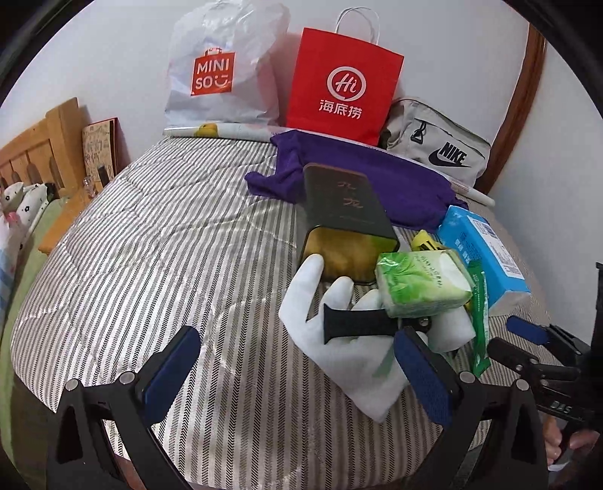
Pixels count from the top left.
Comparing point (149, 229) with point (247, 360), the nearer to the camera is point (247, 360).
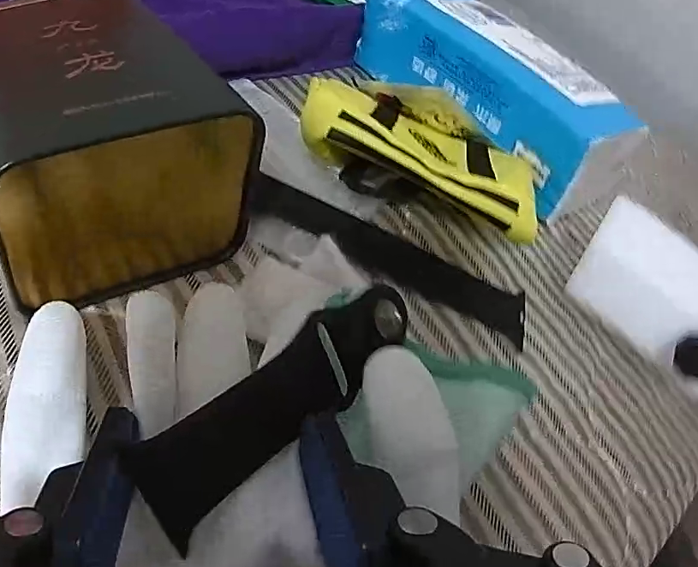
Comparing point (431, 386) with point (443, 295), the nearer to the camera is point (431, 386).
